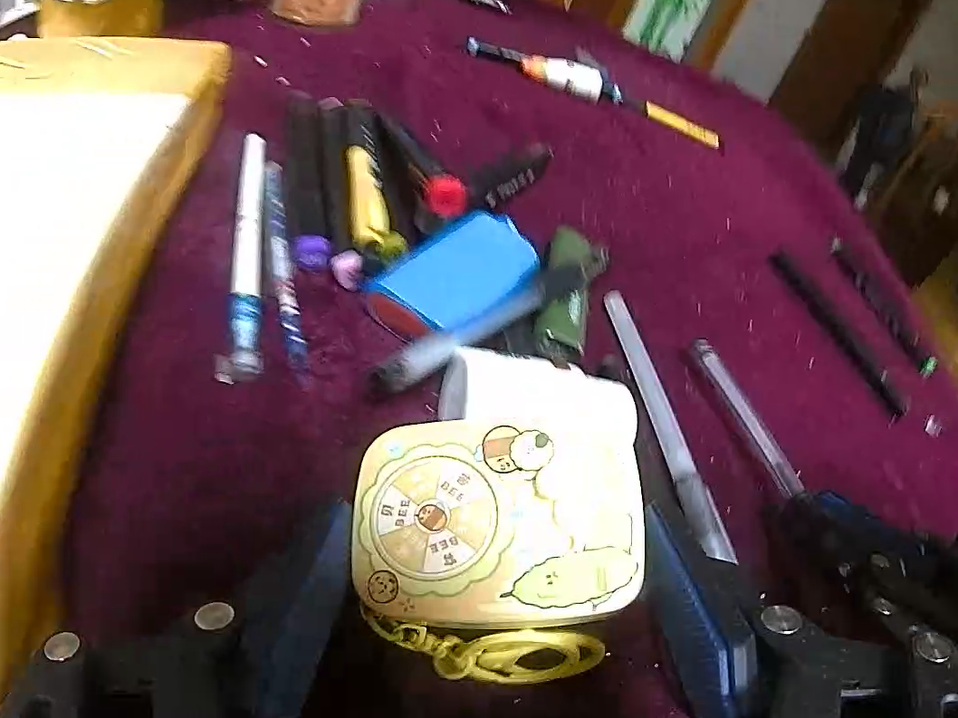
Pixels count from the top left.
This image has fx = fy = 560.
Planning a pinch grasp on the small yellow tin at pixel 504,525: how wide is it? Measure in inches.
around 2.2 inches
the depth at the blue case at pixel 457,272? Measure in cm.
around 19.9 centimetres
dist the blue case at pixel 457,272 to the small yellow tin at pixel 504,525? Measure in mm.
around 118 millimetres
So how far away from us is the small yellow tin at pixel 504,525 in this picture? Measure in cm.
around 9.9 centimetres
